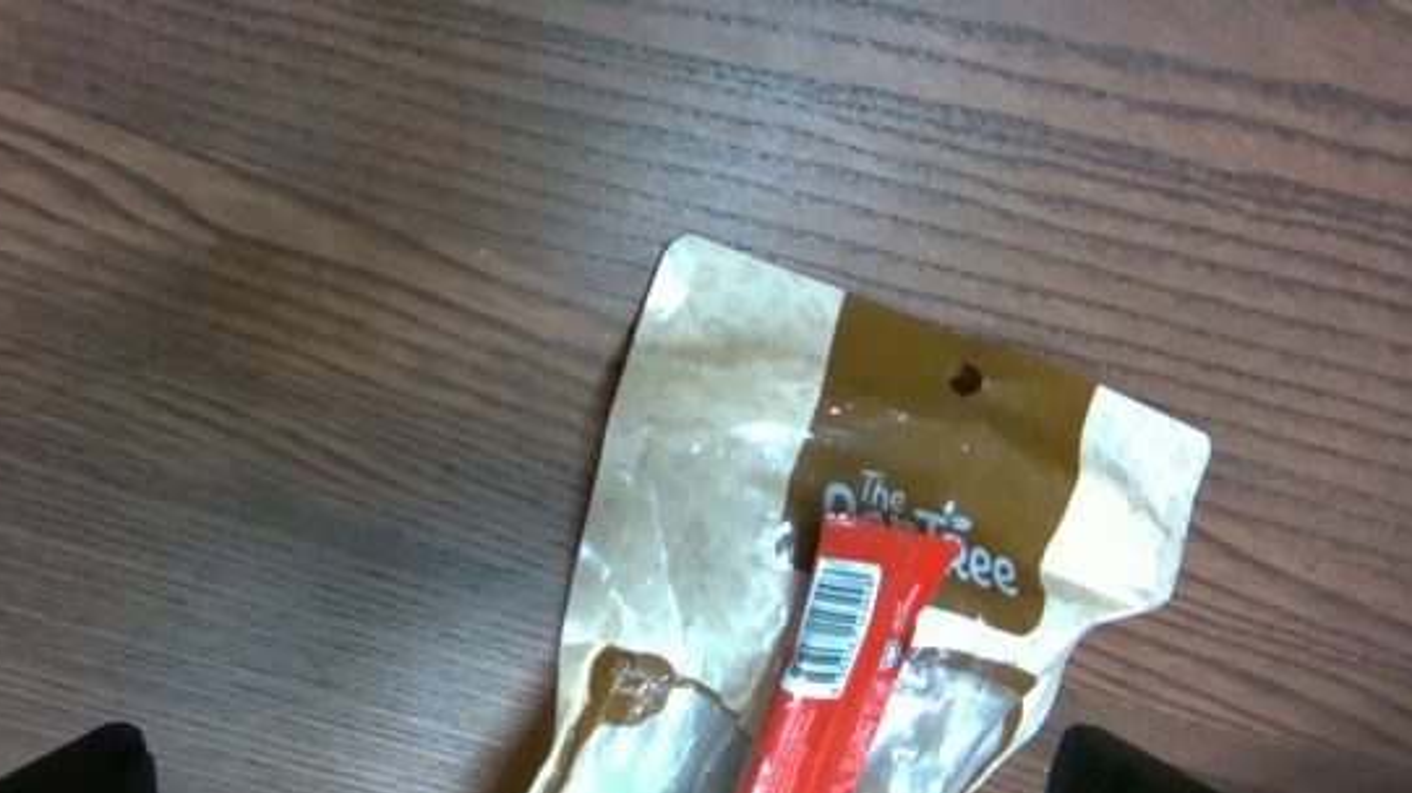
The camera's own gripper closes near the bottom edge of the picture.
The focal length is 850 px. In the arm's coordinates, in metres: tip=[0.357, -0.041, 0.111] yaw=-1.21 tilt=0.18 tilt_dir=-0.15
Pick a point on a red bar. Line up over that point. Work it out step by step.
Red bar: at (833, 705)
Going straight down, the gripper lands at: (543, 464)
Error right in the picture ≈ 0.066 m
Error up in the picture ≈ -0.049 m
Picture right, in the arm's axes = (cos(yaw), sin(yaw)) = (cos(-1.21), sin(-1.21)) = (0.353, -0.936)
Picture up, in the arm's axes = (-sin(yaw), cos(yaw)) = (0.936, 0.353)
Move = error right × picture right + error up × picture up = 0.066 × (0.353, -0.936) + (-0.049) × (0.936, 0.353) = (-0.023, -0.079) m
Target = tip + move = (0.357, -0.041) + (-0.023, -0.079) = (0.334, -0.120) m
Length of the move = √((-0.023)² + (-0.079)²) = 0.082 m
Lined up to begin with (within 0.02 m)? 0.082 ≥ 0.02, so no
